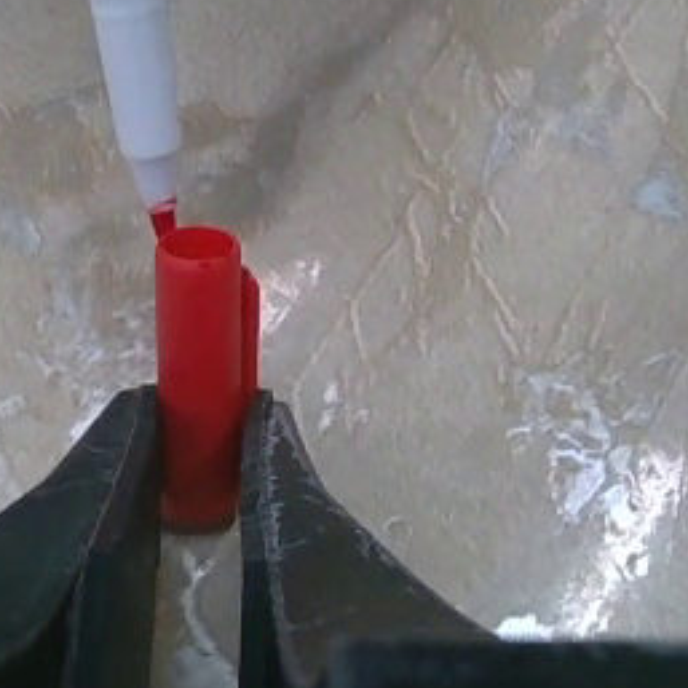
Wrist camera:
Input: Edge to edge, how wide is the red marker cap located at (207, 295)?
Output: 1.3 centimeters
